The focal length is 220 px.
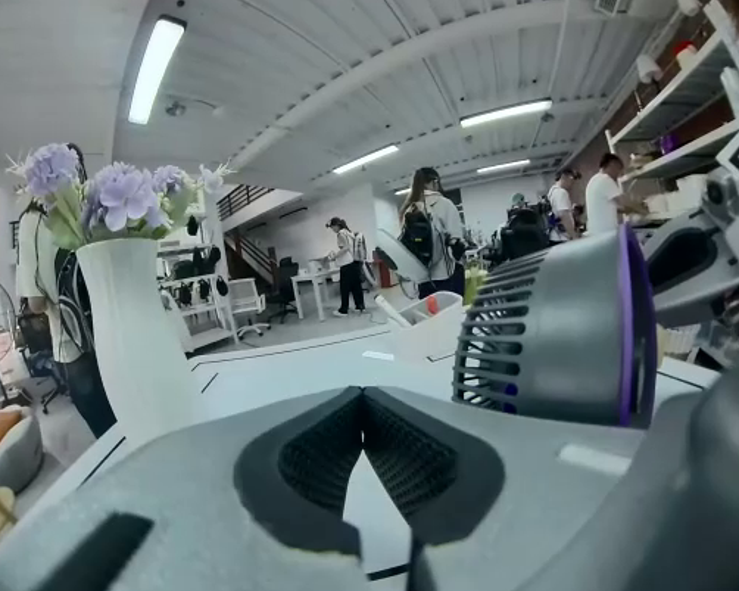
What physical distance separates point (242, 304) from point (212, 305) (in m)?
0.421

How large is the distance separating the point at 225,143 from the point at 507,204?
577.1 centimetres

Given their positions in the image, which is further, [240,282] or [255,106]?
[240,282]

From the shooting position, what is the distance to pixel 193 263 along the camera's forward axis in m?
2.418

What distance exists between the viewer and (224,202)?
4756 mm

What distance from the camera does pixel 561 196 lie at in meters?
2.140

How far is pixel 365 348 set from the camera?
1.530 feet

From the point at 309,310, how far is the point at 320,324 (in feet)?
3.319

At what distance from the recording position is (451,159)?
175.72 inches

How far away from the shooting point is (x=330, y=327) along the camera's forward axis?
320.5 centimetres

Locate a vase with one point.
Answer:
[139,333]

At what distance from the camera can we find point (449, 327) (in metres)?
0.380

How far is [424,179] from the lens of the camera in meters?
1.438

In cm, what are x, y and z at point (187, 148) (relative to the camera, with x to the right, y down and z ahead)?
(-260.0, -206.3, 220.9)

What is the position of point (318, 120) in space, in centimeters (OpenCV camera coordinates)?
(-69.3, -241.7, 249.7)

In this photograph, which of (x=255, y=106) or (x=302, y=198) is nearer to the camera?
(x=255, y=106)

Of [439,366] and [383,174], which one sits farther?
[383,174]

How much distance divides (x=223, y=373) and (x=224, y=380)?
3.6cm
